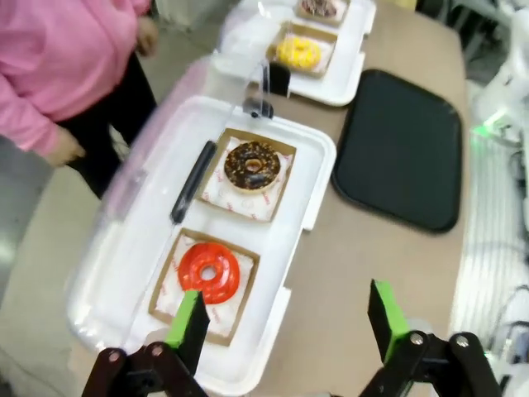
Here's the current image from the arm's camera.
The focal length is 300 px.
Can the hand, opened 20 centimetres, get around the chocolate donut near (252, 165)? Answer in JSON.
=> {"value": true}
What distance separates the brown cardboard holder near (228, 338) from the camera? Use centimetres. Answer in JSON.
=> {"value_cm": 41.3}
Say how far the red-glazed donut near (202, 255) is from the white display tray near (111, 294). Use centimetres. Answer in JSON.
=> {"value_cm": 15.1}
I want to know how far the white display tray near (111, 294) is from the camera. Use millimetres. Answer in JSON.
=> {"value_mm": 301}
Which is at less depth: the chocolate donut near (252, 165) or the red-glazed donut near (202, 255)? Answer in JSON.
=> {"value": "red-glazed donut"}
